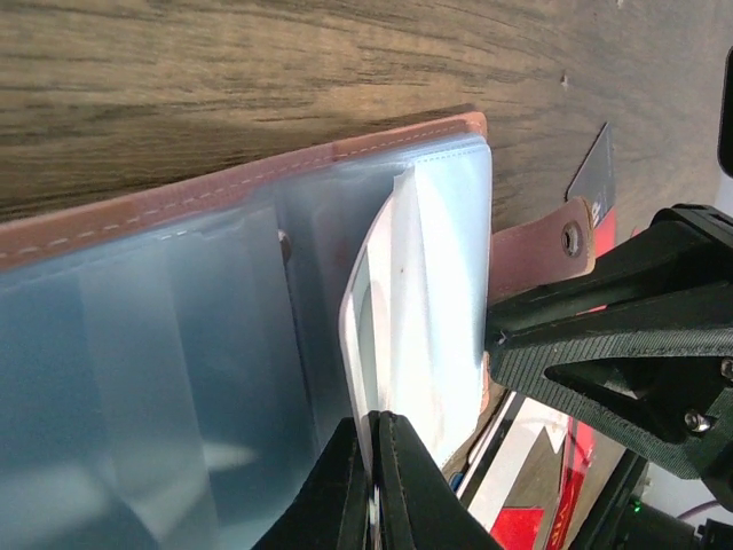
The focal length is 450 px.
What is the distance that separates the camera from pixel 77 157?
0.197 ft

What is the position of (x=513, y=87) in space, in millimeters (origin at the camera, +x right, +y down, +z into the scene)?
(45, -61, 142)

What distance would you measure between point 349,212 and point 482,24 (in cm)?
7.3

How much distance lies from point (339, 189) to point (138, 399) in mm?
50

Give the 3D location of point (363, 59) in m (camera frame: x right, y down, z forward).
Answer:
(-0.002, -0.046, 0.094)

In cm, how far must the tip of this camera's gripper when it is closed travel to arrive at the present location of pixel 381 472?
2.5

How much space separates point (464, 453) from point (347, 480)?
0.12 metres

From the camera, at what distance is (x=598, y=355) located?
12.7cm

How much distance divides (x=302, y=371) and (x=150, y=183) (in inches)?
1.77

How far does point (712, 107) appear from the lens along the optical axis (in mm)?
423

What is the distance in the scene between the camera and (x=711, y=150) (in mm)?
472

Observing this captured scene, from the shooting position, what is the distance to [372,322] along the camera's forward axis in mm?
94

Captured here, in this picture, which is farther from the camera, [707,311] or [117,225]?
[707,311]

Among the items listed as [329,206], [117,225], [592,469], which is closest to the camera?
[117,225]

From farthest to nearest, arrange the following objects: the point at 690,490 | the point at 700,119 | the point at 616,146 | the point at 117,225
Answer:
the point at 690,490
the point at 700,119
the point at 616,146
the point at 117,225

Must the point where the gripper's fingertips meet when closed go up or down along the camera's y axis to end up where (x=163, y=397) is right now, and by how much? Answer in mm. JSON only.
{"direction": "up", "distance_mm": 17}

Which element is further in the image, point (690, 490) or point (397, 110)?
point (690, 490)

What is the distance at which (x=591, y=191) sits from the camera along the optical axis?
0.703 feet

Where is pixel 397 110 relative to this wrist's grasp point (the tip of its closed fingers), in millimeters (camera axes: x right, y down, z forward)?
(6, -74, 10)

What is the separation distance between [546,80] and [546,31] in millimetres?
16

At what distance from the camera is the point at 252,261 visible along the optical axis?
0.08 metres

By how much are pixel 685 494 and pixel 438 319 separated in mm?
538

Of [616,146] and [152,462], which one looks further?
[616,146]

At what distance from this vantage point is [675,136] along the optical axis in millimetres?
327

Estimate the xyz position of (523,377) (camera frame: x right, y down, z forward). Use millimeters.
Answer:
(46, 30, 136)

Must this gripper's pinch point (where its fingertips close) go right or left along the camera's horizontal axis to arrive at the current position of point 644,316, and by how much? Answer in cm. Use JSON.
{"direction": "right", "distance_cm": 7.6}

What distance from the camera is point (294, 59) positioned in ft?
0.27
